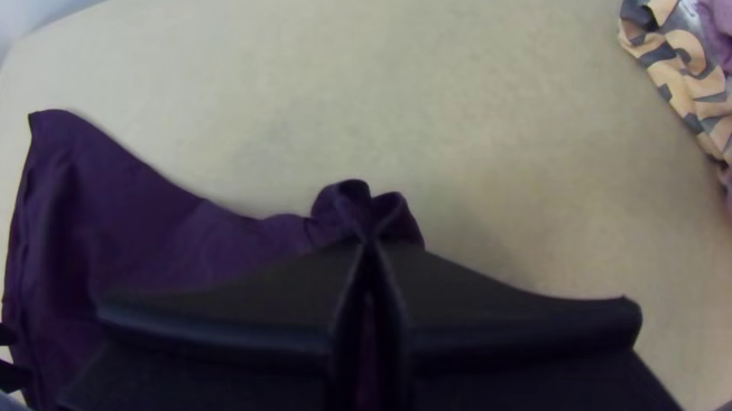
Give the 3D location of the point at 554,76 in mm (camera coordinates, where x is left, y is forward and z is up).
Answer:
(-127, 226, 83)

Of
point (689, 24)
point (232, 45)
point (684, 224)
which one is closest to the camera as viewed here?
point (689, 24)

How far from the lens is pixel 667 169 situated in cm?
19.2

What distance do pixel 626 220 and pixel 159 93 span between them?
0.374 m

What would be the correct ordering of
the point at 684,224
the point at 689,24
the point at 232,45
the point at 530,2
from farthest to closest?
1. the point at 232,45
2. the point at 530,2
3. the point at 684,224
4. the point at 689,24

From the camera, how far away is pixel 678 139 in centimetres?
19.3

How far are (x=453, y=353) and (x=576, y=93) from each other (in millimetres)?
237

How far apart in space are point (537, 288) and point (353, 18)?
23.2 cm

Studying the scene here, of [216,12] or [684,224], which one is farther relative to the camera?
[216,12]

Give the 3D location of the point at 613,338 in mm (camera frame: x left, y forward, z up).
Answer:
(-31, 40, -19)

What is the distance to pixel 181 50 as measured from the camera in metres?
0.309

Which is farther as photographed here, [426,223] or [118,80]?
[118,80]

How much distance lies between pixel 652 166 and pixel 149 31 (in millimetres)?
466

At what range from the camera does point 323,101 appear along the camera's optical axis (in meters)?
0.259

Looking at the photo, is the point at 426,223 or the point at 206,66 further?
the point at 206,66

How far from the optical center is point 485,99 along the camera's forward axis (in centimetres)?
23.3

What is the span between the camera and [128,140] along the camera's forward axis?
0.294 metres

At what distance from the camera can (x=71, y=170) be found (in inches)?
10.85

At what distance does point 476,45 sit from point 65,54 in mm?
515

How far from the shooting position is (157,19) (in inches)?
13.20

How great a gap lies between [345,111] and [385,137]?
3.4cm

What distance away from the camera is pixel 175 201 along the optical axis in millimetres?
256

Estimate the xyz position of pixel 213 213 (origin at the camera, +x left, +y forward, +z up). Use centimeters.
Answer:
(10.2, 24.6, -0.8)
